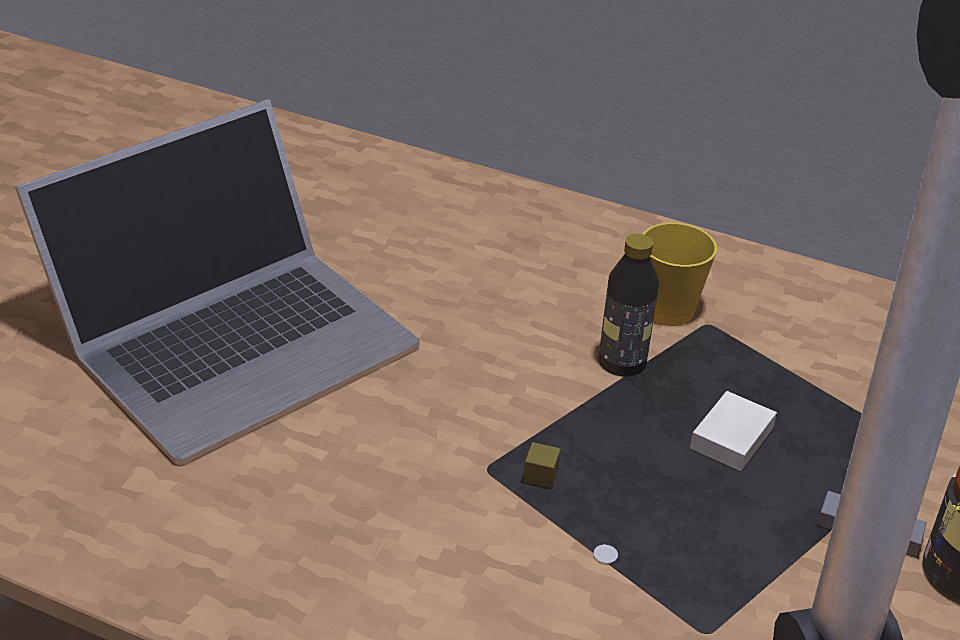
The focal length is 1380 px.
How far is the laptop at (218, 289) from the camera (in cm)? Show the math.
Physical span ≈ 35.5 cm
Opposite edges: (145, 141), (280, 415)
Span in pixels = √((280 − 145)² + (415 − 141)²) = 305 px
Distance = focal length × physical span / span in pixels = 1380 × 35.5 / 305 = 160.6 cm
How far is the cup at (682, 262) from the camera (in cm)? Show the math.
Physical span ≈ 11.7 cm
Opposite edges: (678, 223), (689, 320)
Span in pixels = √((689 − 678)² + (320 − 223)²) = 98 px
Distance = focal length × physical span / span in pixels = 1380 × 11.7 / 98 = 164.8 cm
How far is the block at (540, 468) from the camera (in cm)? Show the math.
Physical span ≈ 4.1 cm
Opposite edges: (537, 484), (546, 445)
Span in pixels = √((546 − 537)² + (484 − 445)²) = 40 px
Distance = focal length × physical span / span in pixels = 1380 × 4.1 / 40 = 141.4 cm
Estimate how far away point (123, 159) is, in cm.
154.7
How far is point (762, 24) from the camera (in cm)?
371.5
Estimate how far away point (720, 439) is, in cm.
146.0
